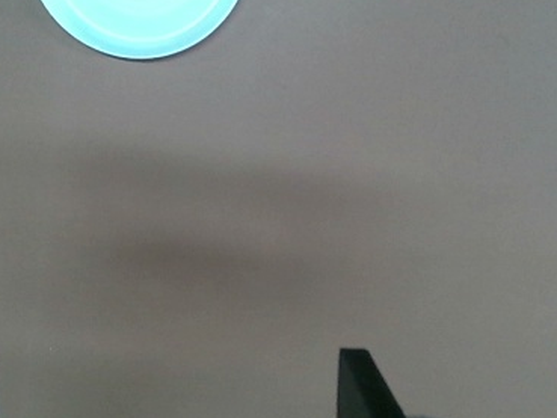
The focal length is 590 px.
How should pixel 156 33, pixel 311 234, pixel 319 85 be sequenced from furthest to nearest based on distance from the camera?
pixel 311 234
pixel 319 85
pixel 156 33

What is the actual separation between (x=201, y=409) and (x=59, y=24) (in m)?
0.387

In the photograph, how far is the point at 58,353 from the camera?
55.4 centimetres

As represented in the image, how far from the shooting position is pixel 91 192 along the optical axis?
0.514 m

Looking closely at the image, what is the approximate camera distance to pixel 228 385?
0.582 meters

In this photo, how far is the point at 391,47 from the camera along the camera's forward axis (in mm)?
508

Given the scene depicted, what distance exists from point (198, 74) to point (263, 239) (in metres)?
0.161

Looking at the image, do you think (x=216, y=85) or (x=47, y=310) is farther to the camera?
(x=47, y=310)

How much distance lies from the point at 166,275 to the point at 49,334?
0.128 metres

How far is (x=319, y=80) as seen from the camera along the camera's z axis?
509 millimetres

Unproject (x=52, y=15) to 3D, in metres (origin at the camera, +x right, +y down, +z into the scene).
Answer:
(-0.193, -0.165, 0.467)

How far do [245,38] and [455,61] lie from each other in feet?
0.604

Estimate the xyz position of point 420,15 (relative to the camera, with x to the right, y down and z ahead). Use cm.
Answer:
(12.1, -16.6, 50.4)

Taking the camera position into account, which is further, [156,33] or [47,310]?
[47,310]

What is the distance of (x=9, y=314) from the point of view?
21.17 inches

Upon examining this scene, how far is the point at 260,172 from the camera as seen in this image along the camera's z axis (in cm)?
52.6

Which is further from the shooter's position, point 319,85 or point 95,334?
point 95,334

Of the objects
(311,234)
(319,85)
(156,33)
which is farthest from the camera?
(311,234)

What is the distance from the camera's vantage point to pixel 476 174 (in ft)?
1.802

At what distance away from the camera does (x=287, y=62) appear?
0.502 meters

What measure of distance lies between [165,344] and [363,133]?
0.888 ft

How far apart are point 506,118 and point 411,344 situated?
22.9cm

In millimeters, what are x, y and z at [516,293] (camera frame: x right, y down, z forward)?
(222, 78, 587)
